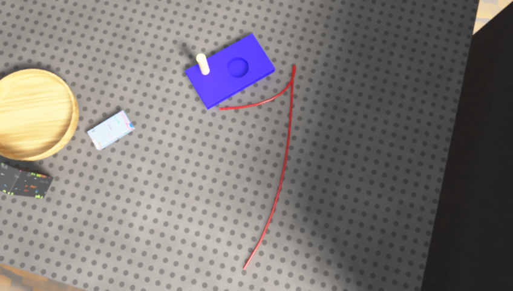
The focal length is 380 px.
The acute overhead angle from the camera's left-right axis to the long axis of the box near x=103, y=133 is 33 degrees.
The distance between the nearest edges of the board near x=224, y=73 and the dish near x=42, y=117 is 153mm.
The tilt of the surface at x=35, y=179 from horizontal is 90 degrees.
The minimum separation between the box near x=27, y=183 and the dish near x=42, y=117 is 11mm.
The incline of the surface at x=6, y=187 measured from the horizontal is 0 degrees.
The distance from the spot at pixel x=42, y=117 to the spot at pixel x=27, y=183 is 107mm.
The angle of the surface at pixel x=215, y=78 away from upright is 90 degrees.
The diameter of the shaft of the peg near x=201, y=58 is 12mm.
